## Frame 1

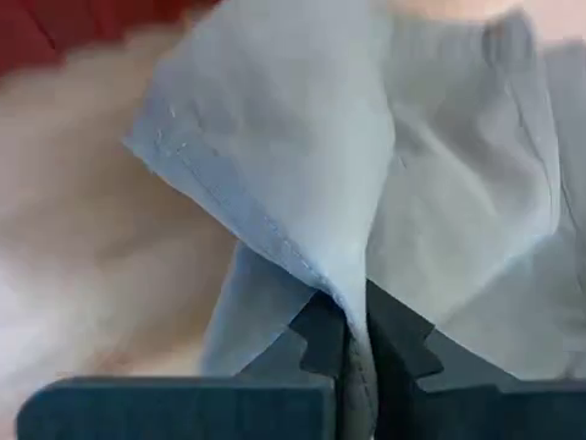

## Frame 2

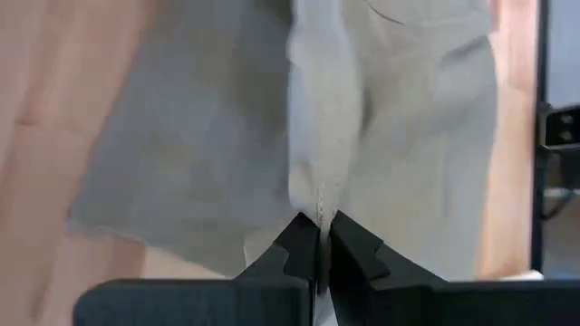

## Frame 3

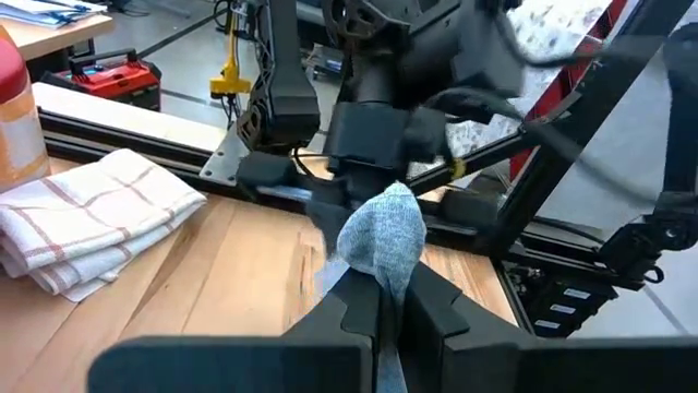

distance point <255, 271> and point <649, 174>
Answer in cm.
268.5 cm.
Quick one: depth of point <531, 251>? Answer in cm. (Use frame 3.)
56.4 cm.
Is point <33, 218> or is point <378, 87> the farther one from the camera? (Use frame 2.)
Point <378, 87>.
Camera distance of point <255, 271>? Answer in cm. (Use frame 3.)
40.3 cm.
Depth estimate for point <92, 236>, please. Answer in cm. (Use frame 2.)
20.1 cm.
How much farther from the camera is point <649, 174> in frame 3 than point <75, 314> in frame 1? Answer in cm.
201.0 cm.
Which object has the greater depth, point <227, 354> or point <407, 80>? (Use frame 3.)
Point <407, 80>.
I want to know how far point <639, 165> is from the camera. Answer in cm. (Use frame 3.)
217.1 cm.
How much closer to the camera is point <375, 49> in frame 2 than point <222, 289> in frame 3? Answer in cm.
10.2 cm.
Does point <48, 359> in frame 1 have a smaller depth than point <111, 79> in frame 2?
Yes.
